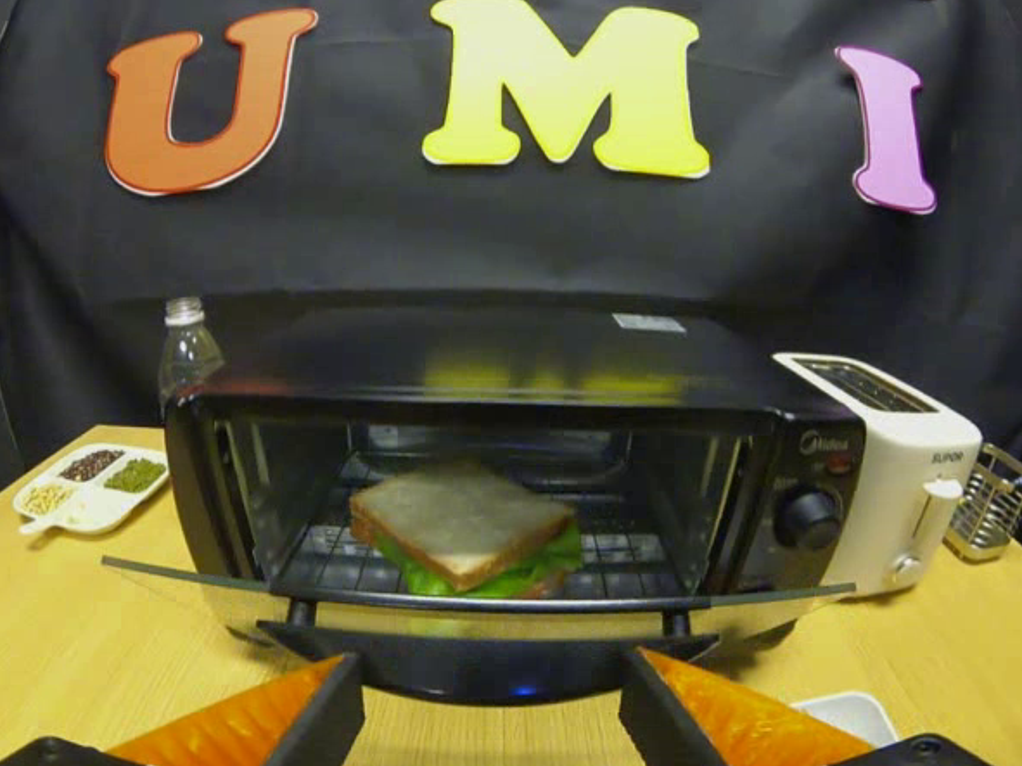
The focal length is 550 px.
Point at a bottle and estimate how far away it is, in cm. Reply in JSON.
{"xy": [189, 346], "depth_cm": 36.5}
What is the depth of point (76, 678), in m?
0.25
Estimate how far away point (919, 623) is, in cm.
31.4
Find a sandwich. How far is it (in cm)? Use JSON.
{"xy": [474, 536], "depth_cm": 30.1}
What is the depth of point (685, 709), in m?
0.11
